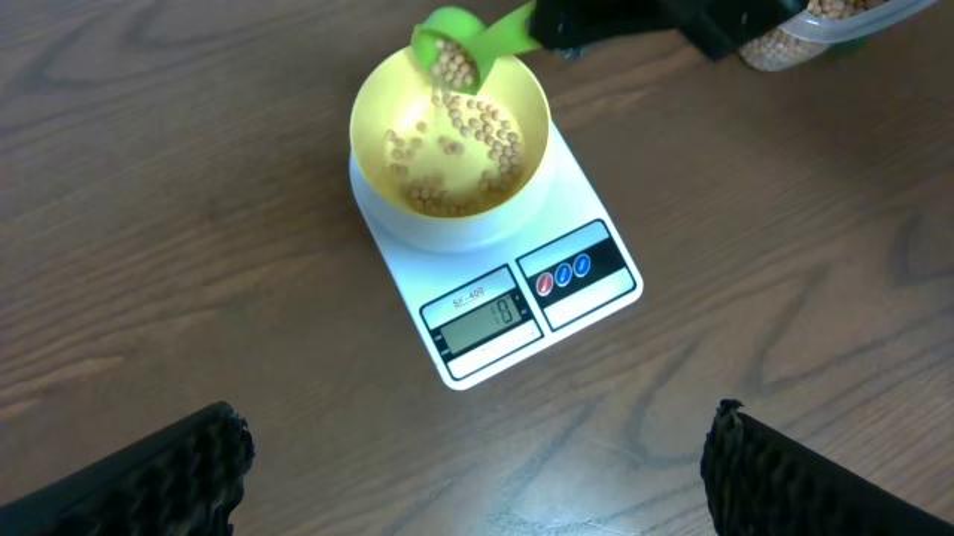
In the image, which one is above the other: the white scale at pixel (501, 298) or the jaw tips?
The white scale at pixel (501, 298)

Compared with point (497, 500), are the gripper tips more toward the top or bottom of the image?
Top

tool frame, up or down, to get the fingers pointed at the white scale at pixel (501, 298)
Down

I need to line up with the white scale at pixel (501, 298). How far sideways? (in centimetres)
Right by 1.4 cm

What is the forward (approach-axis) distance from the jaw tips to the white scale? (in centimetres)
21.3 cm

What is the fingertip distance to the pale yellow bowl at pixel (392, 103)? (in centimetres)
26.6 cm

